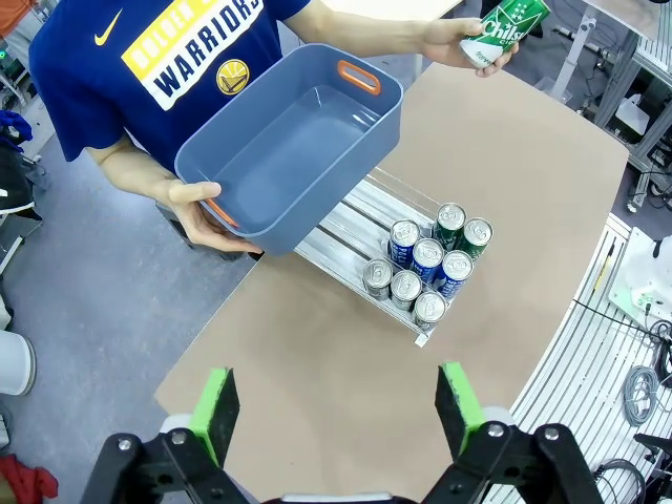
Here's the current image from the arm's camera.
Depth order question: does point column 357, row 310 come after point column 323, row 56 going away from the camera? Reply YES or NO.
YES

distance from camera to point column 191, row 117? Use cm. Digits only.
57.9

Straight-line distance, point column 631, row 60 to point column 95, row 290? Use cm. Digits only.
293.9

